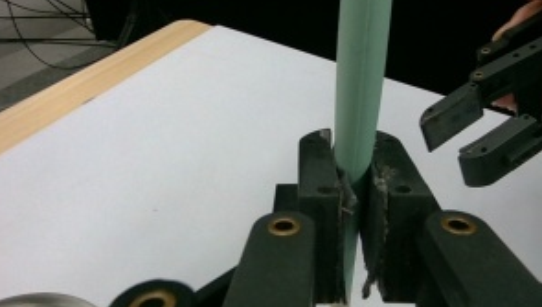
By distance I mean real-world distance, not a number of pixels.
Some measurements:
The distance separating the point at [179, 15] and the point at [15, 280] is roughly 131cm.
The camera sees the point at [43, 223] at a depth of 34cm.
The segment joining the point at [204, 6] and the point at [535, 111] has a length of 131cm.
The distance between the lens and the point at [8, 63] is 162cm.
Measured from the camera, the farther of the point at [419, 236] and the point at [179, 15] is the point at [179, 15].
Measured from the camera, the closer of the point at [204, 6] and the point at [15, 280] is the point at [15, 280].
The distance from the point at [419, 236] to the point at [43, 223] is 34cm.
